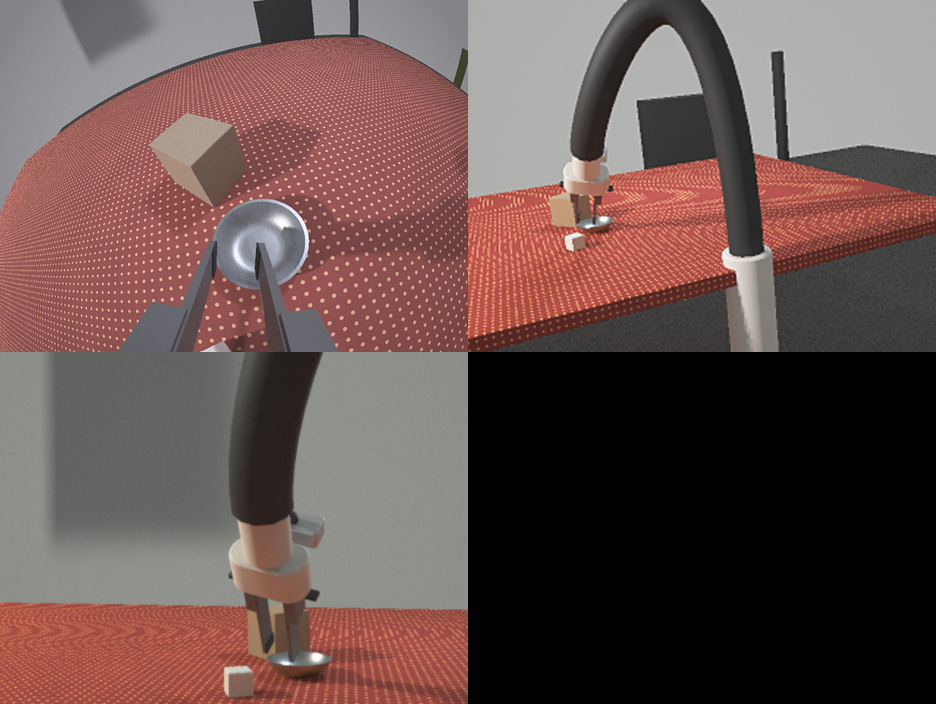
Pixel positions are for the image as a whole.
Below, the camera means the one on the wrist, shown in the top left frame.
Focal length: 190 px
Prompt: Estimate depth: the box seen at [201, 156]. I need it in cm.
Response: 17.1 cm

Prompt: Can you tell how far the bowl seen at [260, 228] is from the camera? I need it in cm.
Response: 18.8 cm

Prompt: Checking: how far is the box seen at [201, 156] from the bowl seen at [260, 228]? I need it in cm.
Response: 9.1 cm

